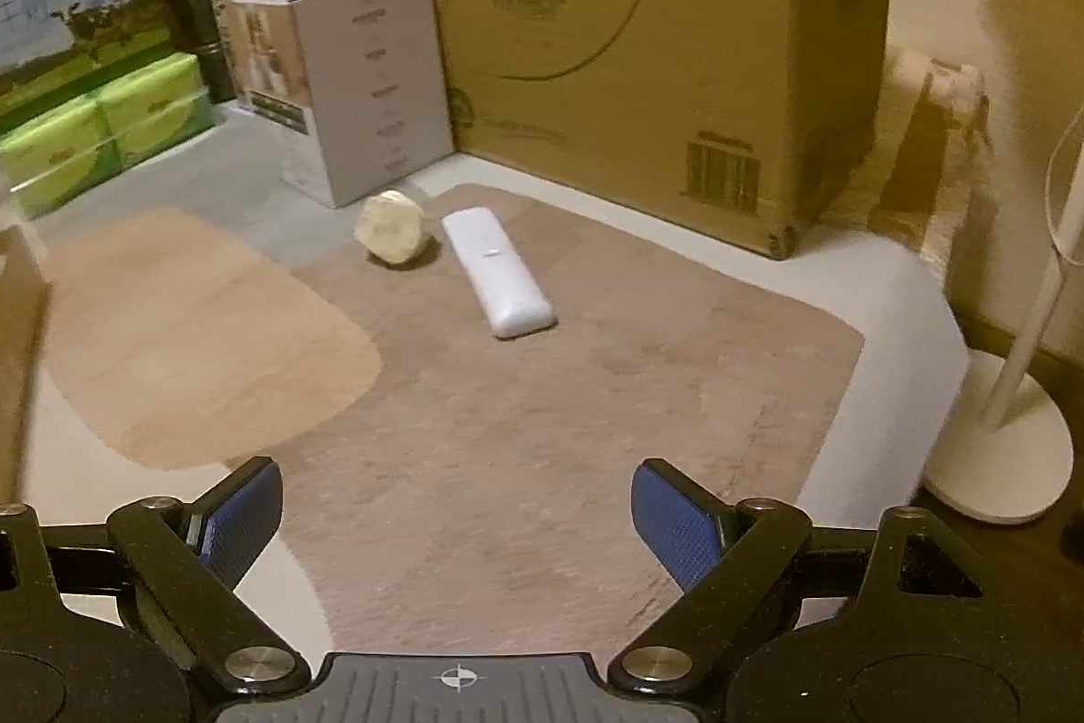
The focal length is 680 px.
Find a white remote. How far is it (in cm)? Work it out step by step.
Position in the image: (512, 303)
Edge pixels: (471, 284), (522, 259)
Span in the image = sqrt((522 - 471)^2 + (284 - 259)^2) = 57 px
Physical span ≈ 3.7 cm
Depth = focal length * physical span / span in the image = 680 * 3.7 / 57 = 44.1 cm
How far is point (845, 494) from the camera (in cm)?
28.7
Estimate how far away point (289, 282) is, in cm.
48.2
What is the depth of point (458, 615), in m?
0.266
